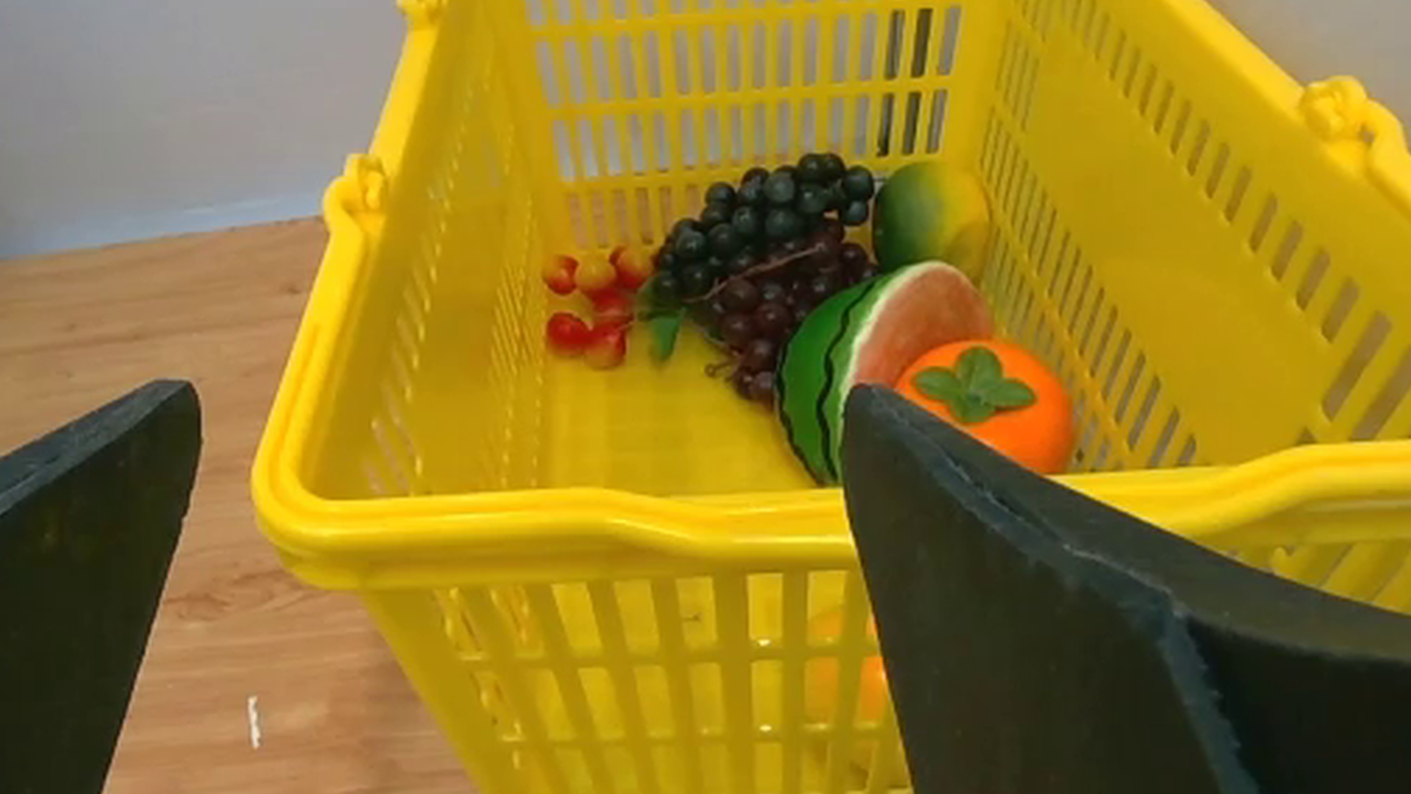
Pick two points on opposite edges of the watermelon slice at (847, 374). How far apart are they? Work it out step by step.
Real size ≈ 12.3 cm
Edges: (785, 433), (957, 270)
Size in pixels = sqrt((957 - 785)^2 + (433 - 270)^2) = 237 px
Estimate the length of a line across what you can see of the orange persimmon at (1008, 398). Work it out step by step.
Real size ≈ 7.3 cm
Edges: (930, 353), (1075, 438)
Size in pixels = sqrt((1075 - 930)^2 + (438 - 353)^2) = 168 px
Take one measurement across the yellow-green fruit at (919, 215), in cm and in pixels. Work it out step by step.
Real size ≈ 6.2 cm
Edges: (876, 211), (990, 222)
Size in pixels = sqrt((990 - 876)^2 + (222 - 211)^2) = 115 px
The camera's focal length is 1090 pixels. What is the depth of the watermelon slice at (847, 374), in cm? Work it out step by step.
Depth = focal length * real size / size in pixels = 1090 * 12.3 / 237 = 56.6 cm
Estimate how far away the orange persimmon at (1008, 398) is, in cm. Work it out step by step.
Depth = focal length * real size / size in pixels = 1090 * 7.3 / 168 = 47.4 cm
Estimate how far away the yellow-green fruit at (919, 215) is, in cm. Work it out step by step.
Depth = focal length * real size / size in pixels = 1090 * 6.2 / 115 = 58.8 cm
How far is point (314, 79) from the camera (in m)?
0.765
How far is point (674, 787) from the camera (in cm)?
35.1
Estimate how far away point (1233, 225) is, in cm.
37.5
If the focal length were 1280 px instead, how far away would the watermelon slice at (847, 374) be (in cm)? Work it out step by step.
Depth = focal length * real size / size in pixels = 1280 * 12.3 / 237 = 66.4 cm
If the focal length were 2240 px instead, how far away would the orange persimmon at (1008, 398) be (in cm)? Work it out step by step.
Depth = focal length * real size / size in pixels = 2240 * 7.3 / 168 = 97.3 cm
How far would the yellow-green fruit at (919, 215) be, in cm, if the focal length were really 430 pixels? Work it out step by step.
Depth = focal length * real size / size in pixels = 430 * 6.2 / 115 = 23.2 cm
